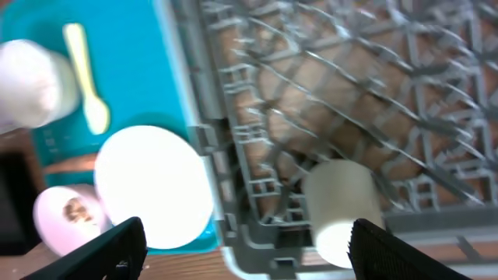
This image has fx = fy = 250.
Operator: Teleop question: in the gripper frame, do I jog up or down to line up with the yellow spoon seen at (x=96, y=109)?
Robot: down
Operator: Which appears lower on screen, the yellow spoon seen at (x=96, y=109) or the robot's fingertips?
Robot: the robot's fingertips
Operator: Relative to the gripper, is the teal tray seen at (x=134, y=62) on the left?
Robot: yes
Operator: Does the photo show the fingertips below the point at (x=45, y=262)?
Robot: no
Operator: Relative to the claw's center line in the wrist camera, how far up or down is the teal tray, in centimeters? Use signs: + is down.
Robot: -2.3
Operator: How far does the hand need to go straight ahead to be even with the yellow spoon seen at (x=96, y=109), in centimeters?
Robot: 27.9
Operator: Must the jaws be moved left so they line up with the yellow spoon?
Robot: yes
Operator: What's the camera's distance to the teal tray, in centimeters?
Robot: 35.0
